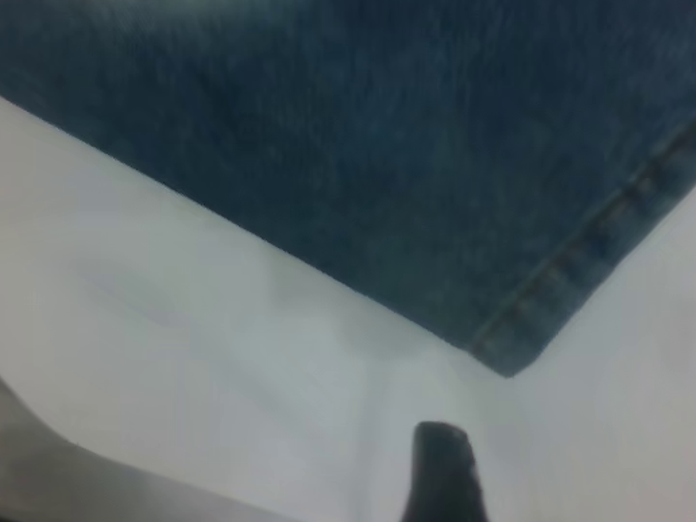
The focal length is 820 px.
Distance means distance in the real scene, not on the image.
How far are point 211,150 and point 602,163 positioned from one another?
0.11 m

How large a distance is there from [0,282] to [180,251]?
5.6 centimetres

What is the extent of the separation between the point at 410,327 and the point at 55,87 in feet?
0.41

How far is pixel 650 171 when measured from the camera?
9.51 inches

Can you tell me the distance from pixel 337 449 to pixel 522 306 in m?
0.08

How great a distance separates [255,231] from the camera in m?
0.24

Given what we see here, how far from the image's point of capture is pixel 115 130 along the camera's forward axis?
23.6 cm

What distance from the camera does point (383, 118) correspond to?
233mm

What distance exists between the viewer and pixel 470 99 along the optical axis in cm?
23.2

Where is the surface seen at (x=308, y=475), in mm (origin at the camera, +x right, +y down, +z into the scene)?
(-13, 71, 270)

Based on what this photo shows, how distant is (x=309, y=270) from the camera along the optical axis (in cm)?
25.0

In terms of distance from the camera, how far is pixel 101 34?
0.745ft

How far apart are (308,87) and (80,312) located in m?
0.10

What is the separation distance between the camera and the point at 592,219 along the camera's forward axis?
0.804 feet

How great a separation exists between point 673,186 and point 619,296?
1.45 inches

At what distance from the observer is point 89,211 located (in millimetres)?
243

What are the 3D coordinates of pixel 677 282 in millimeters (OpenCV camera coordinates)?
(101, 7, 256)

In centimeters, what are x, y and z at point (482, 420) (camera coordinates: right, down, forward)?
(4.3, 5.2, 26.7)
